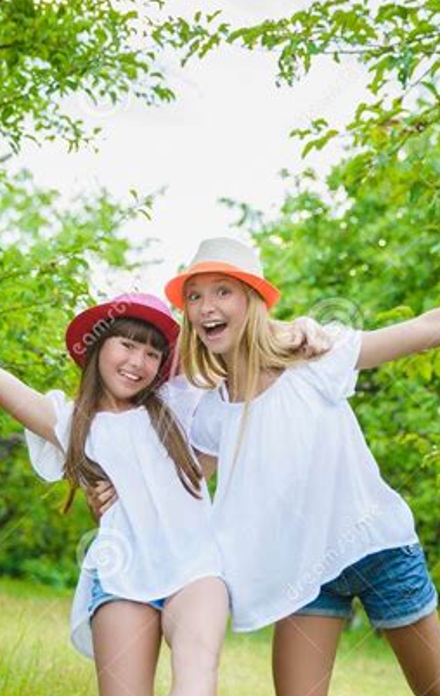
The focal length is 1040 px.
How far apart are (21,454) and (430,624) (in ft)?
52.5

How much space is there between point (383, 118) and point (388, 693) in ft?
21.0

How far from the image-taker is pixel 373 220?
587 inches

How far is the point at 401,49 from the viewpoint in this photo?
371 centimetres

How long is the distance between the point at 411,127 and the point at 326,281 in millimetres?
10857

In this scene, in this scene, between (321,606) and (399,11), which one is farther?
(399,11)

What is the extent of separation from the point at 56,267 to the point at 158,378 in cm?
188

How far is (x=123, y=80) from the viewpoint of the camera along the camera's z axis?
4.92m

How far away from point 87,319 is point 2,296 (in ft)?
5.37

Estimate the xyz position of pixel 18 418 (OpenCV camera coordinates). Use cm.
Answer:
(-65, 23, 335)

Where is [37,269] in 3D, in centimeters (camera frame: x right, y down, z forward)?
(-91, -39, 525)

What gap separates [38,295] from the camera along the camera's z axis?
16.5 ft

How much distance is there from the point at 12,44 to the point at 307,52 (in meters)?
1.36

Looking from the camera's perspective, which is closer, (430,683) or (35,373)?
(430,683)

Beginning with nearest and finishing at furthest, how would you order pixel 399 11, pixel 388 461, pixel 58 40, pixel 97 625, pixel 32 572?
1. pixel 97 625
2. pixel 399 11
3. pixel 58 40
4. pixel 388 461
5. pixel 32 572

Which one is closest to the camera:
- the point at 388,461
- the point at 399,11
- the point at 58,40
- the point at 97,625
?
the point at 97,625

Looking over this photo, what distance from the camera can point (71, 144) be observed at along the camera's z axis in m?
5.22

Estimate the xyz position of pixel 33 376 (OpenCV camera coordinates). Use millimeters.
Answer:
(-865, 135, 4841)

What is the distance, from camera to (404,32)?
12.5 feet

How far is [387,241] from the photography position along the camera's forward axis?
567 inches

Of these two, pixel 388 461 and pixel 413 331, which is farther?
pixel 388 461

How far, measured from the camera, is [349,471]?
314 centimetres

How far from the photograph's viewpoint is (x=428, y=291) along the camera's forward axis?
13383 mm
